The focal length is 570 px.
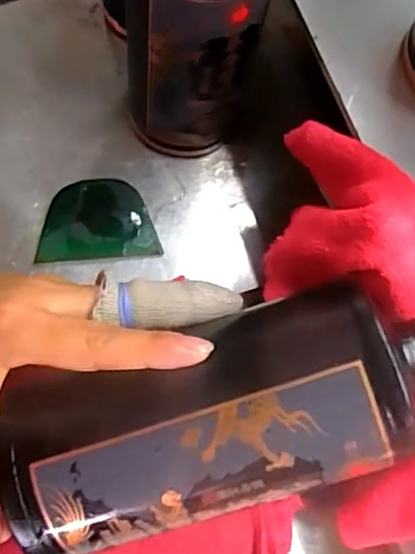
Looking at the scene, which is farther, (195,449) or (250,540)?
(250,540)

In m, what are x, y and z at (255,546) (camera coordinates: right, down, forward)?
(0.025, 0.138, 0.310)

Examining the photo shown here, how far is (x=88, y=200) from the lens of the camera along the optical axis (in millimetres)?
388

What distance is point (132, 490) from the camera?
0.23 m

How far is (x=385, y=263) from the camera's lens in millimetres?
249

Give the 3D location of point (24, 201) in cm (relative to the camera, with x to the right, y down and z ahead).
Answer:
(-12.5, -5.2, 38.7)

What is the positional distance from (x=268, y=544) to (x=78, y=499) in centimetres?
12.6

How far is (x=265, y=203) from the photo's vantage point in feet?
1.35

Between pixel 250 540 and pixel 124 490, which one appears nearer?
pixel 124 490

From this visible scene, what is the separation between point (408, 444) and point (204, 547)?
12.5 cm

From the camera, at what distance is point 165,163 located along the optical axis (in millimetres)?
405

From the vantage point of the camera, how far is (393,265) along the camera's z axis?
0.25 meters

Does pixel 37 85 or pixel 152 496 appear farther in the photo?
pixel 37 85

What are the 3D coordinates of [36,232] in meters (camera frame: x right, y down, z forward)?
(-0.116, -0.030, 0.385)

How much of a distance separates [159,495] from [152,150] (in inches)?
9.81

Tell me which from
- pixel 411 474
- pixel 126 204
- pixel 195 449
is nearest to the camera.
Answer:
pixel 195 449

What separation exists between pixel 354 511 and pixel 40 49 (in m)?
0.38

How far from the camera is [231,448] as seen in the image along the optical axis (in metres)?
0.23

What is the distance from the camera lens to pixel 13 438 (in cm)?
24.9

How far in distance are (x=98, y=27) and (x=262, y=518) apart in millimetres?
360

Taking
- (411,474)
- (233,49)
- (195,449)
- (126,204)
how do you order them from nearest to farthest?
(195,449), (411,474), (233,49), (126,204)

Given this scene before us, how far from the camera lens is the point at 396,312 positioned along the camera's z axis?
253 mm

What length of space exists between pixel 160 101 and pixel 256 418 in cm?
20.5
